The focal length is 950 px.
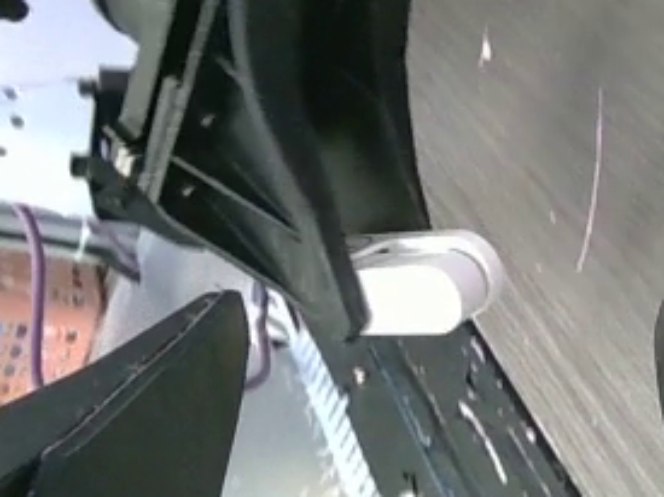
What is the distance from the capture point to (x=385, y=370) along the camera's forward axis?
51.0cm

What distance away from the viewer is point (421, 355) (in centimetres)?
48.5

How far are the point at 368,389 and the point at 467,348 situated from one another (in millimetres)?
85

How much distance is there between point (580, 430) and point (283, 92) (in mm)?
192

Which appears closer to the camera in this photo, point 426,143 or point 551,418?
point 551,418

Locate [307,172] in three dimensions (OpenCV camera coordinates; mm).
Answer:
(-7, -23, 287)

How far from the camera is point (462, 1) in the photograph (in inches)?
20.10

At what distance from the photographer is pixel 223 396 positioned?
13.8cm

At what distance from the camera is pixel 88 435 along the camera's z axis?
0.306ft

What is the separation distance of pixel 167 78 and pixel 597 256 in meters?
0.19

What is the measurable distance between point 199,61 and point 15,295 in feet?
2.38

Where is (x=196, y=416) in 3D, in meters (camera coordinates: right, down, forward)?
(-0.017, 0.021, 0.124)

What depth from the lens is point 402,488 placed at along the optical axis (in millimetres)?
476

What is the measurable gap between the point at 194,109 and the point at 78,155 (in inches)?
8.94

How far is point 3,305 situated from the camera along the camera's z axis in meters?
0.95

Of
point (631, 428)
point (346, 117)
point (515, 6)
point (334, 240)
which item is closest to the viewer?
point (334, 240)

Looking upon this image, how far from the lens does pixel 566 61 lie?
1.387 feet

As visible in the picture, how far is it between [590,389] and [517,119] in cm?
14.0

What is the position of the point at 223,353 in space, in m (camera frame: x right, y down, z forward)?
(-0.015, 0.015, 0.138)

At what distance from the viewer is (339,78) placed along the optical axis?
318 millimetres

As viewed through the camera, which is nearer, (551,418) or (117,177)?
(551,418)

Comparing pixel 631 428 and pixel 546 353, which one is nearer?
pixel 631 428

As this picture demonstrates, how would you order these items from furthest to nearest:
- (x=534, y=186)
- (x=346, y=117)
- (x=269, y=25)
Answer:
1. (x=534, y=186)
2. (x=346, y=117)
3. (x=269, y=25)
